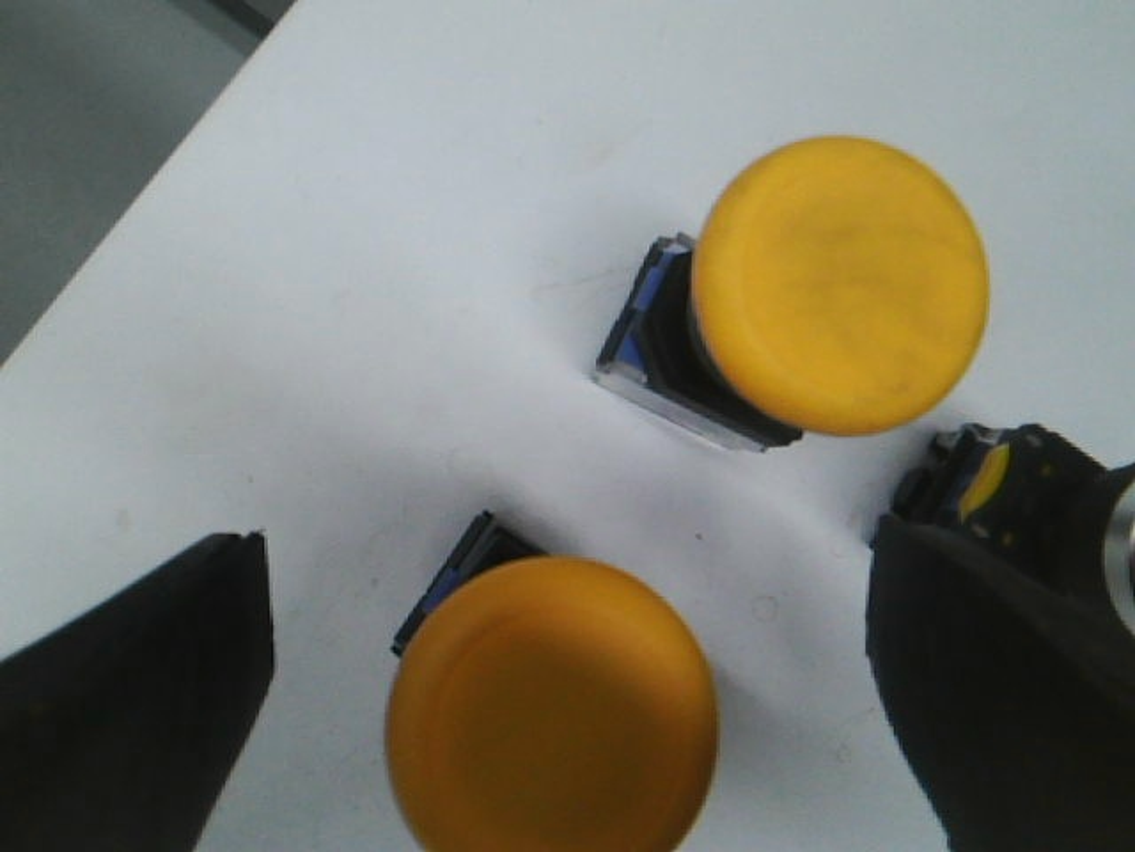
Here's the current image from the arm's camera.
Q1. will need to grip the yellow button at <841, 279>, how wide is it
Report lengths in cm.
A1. 3.8

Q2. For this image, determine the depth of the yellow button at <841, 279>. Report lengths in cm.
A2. 10.9

